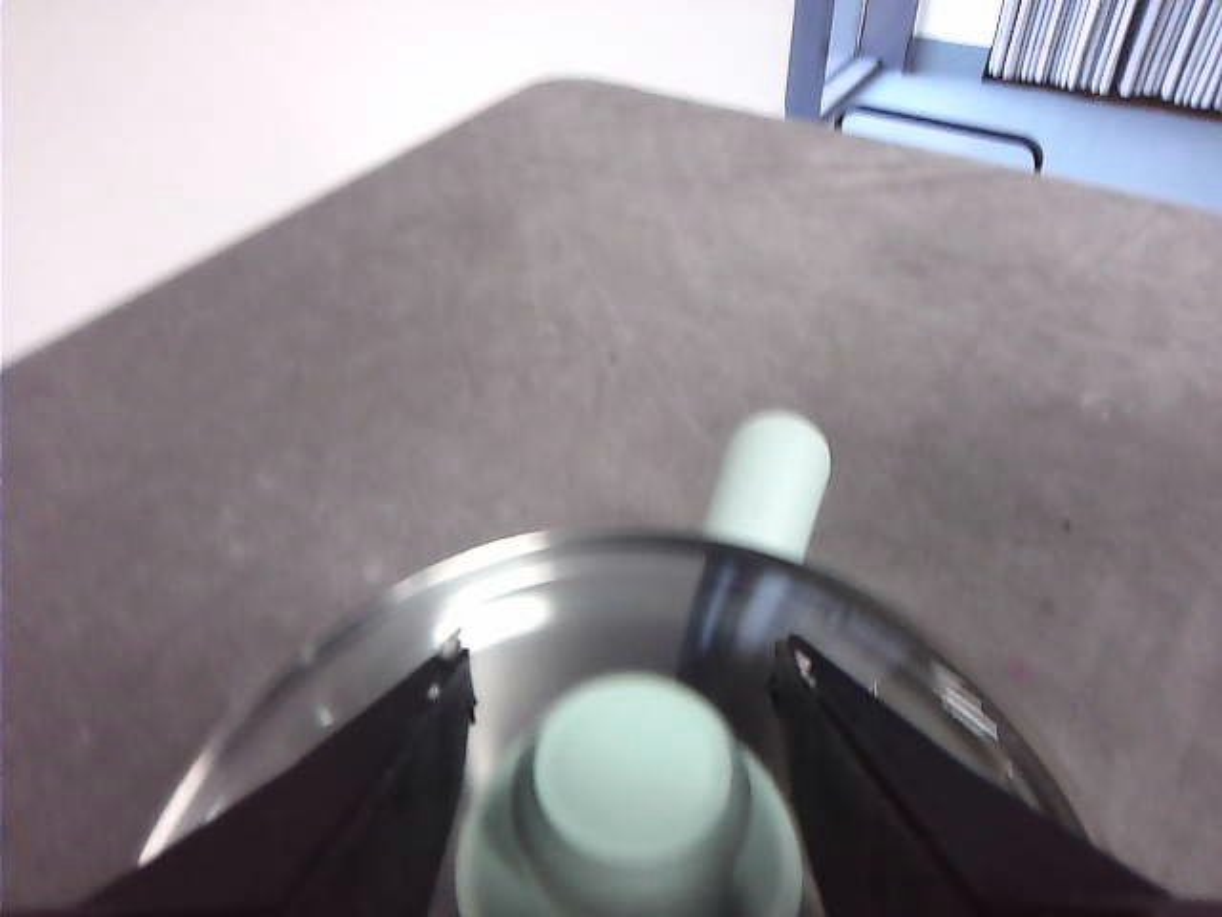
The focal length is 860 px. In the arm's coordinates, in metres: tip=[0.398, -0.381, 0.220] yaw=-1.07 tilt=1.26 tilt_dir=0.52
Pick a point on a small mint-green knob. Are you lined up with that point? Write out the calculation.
Small mint-green knob: pixel (634, 768)
Going straight down, the gripper lands at: (632, 670)
Offset right in the image ≈ 0.000 m
Offset up in the image ≈ -0.015 m
Image right, in the arm's axes = (cos(yaw), sin(yaw)) = (cos(-1.07), sin(-1.07)) = (0.480, -0.877)
Image up, in the arm's axes = (-sin(yaw), cos(yaw)) = (0.877, 0.480)
Move = offset right × image right + offset up × image up = 0.000 × (0.480, -0.877) + (-0.015) × (0.877, 0.480) = (-0.013, -0.007) m
Target = tip + move = (0.398, -0.381) + (-0.013, -0.007) = (0.385, -0.388) m
Length of the move = √((-0.013)² + (-0.007)²) = 0.015 m
Lined up (within 0.02 m)? 0.015 < 0.02, so yes
